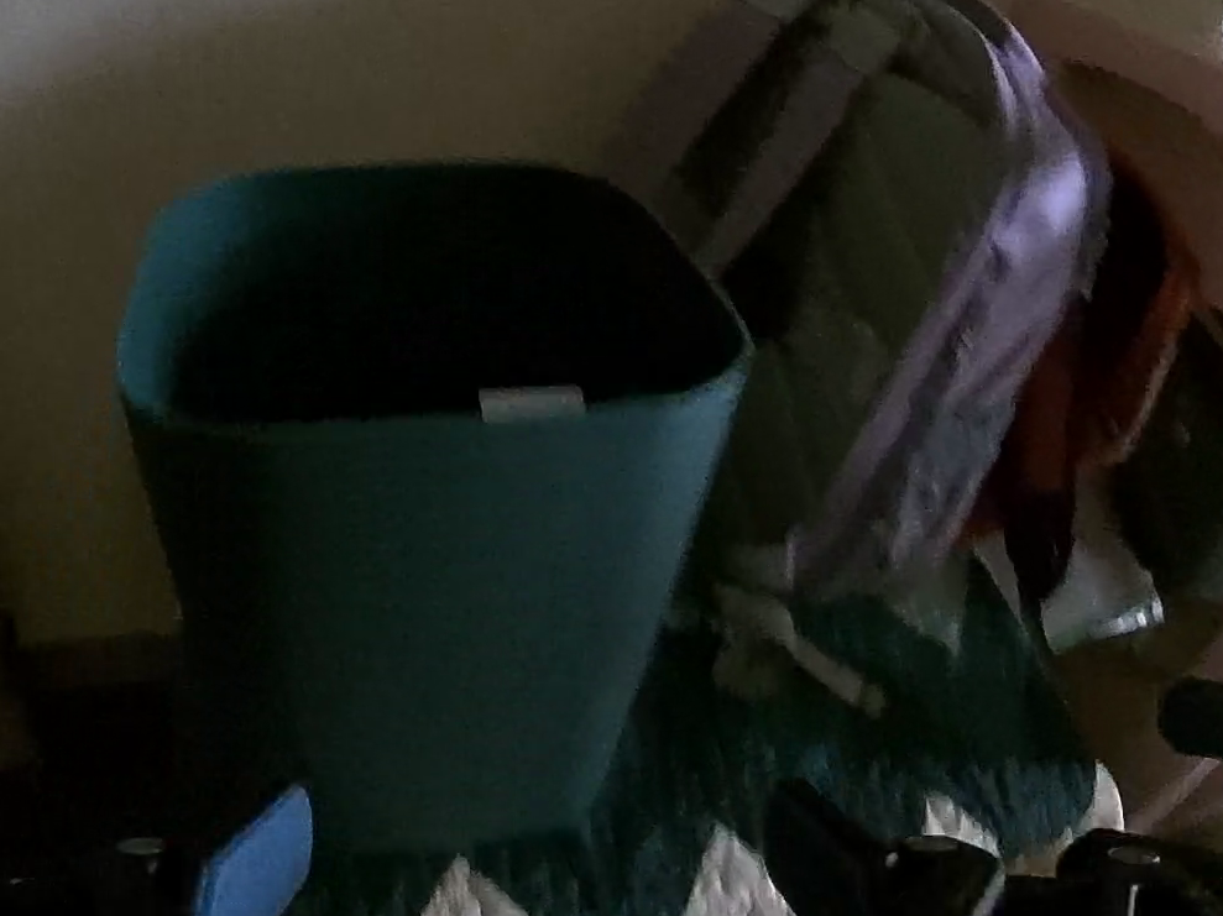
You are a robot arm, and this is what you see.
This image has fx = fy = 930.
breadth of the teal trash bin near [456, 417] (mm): 193
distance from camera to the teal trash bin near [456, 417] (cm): 26.3
